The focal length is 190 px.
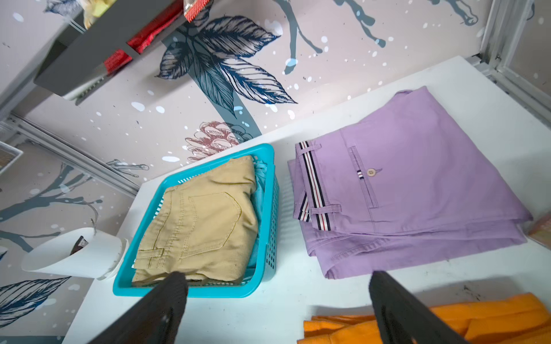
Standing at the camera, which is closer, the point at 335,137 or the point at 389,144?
the point at 389,144

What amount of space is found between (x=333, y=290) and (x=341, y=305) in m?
0.021

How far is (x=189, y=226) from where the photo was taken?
1.406 feet

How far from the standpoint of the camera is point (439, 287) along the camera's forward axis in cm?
25.6

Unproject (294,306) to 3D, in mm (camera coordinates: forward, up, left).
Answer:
(315, -207, -31)

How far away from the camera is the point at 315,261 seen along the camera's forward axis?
1.115ft

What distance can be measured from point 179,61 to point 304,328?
1.968 feet

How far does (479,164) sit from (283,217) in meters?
0.334

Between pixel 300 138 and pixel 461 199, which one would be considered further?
pixel 300 138

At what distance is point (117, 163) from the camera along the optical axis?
0.753 m

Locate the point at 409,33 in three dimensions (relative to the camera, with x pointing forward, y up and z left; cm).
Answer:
(42.9, 28.5, -29.9)

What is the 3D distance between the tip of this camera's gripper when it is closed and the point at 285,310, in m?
0.276

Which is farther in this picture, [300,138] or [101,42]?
[300,138]

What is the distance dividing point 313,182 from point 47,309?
2.663 feet

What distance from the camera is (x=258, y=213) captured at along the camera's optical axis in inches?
14.65

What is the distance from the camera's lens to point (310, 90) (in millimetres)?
543

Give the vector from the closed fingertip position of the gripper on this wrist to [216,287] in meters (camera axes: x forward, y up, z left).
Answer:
(0.184, -0.108, 0.085)

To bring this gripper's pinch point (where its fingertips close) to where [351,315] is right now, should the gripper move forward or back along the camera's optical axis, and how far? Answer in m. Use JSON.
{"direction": "forward", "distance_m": 0.182}

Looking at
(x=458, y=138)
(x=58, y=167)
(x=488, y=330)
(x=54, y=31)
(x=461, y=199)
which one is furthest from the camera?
(x=58, y=167)

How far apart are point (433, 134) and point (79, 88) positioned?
26.01 inches

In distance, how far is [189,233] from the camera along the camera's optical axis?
41.6 cm

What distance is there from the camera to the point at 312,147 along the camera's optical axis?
1.467 ft

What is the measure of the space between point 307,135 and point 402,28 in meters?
0.298

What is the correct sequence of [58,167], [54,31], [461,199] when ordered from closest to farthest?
1. [461,199]
2. [54,31]
3. [58,167]

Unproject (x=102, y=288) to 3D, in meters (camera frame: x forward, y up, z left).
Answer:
(0.545, -0.312, 0.491)

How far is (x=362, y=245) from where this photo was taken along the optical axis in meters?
0.302

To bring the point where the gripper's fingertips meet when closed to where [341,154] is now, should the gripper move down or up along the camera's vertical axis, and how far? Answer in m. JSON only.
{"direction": "up", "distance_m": 0.082}
